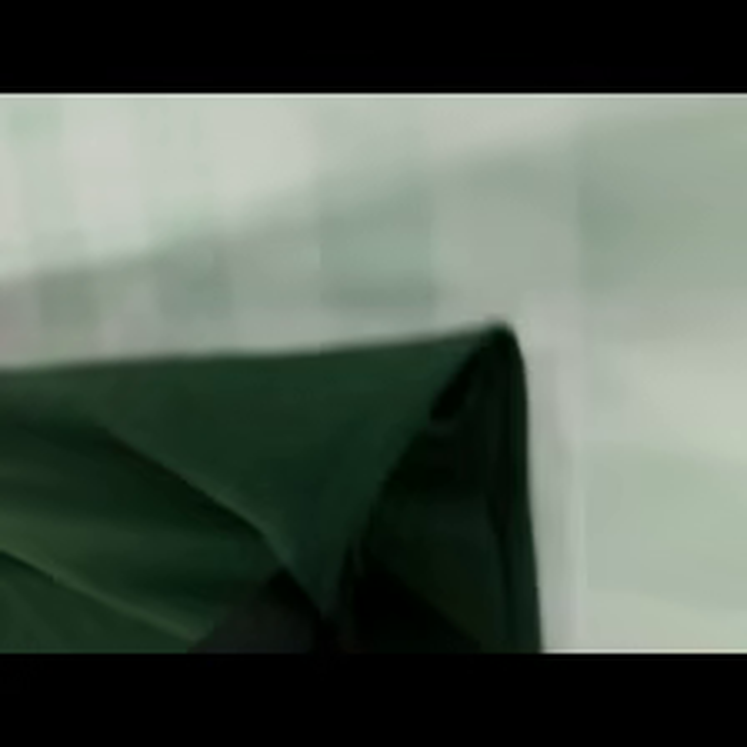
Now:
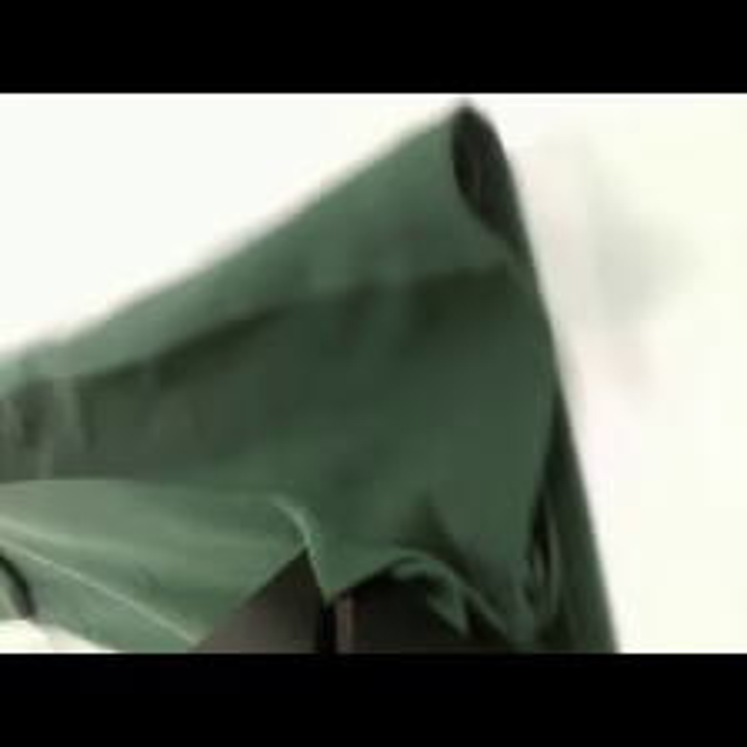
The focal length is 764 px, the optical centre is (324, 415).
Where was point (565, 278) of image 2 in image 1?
[550, 535]
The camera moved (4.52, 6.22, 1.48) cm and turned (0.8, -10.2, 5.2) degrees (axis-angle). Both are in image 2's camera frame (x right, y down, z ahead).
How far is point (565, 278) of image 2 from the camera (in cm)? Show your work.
Match in image 1: (550, 535)
Lens distortion: small
With the camera's turn undone = (550, 535) rotated by (-0.8, 10.2, -5.2) degrees = (720, 526)
Shift in y = 526 - 278 = 248 px
Pixels from centre = 526 - 415 = 111 px
Depth = (focal length * move down - pixels from centre * move ahead) / shift = (764 * 6.22 - 111 * 1.48) / 248 = (4752.08 - 164.28) / 248 = 4587.8 / 248 = 18.5 cm
